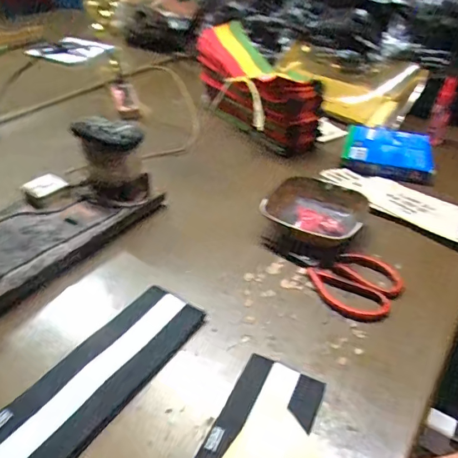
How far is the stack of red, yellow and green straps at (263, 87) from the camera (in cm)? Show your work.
Endpoints: (196, 43), (317, 133)
Real span ≈ 28.8 cm
Apparent span = √((317 - 196)² + (133 - 43)²) = 151 px
Focal length ≈ 440 px
Depth = focal length × real span / apparent span = 440 × 28.8 / 151 = 83.9 cm
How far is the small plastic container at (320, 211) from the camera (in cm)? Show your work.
Endpoints: (268, 195), (362, 226)
Real span ≈ 13.9 cm
Apparent span = √((362 - 268)² + (226 - 195)²) = 99 px
Depth = focal length × real span / apparent span = 440 × 13.9 / 99 = 61.8 cm
